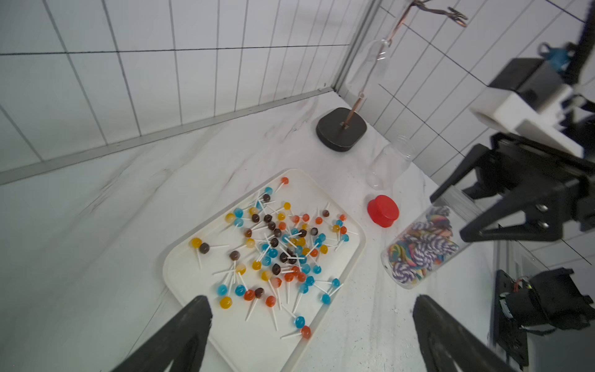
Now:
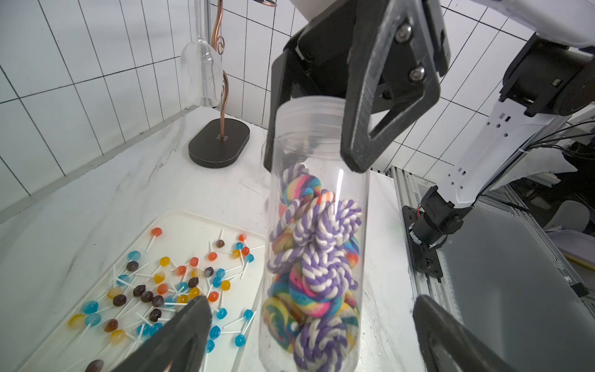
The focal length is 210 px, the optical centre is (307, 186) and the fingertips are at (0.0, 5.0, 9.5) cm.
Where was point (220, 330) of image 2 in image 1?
[314, 282]
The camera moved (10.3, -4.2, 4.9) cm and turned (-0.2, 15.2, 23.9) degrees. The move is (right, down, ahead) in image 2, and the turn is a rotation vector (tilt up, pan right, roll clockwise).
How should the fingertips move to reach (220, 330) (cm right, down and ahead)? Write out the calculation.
Same point in image 1: (314, 282)
Lens distortion: small
Without the rotation = (314, 282) rotated by (0.2, -15.2, -23.9) degrees = (298, 282)
Disparity in x = 298 − 220 = 78 px
Pixels from centre = 298 − 307 = -9 px
Depth = (focal length × move right − pixels from centre × move ahead) ÷ disparity = (210 × 10.3 − (-9) × 4.9) ÷ 78 = (2163 − (-44.1)) ÷ 78 = 2207.1 ÷ 78 = 28.3 cm
Right of the camera ≈ -11.9 cm
Down from the camera ≈ 18.3 cm
Offset = (right, down, depth) − fingertips = (-11.9, 18.3, 28.3) − (0.0, 5.0, 9.5) = (-11.9, 13.3, 18.8) cm
Between the fingers? no
